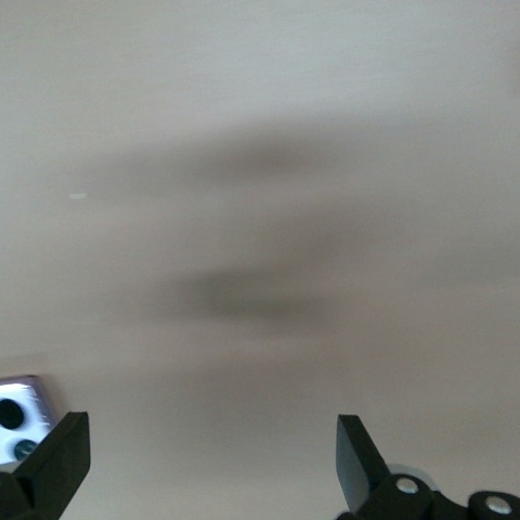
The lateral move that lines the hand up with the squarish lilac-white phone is 7 inches to the left.
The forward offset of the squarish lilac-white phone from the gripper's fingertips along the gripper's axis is 6 inches.
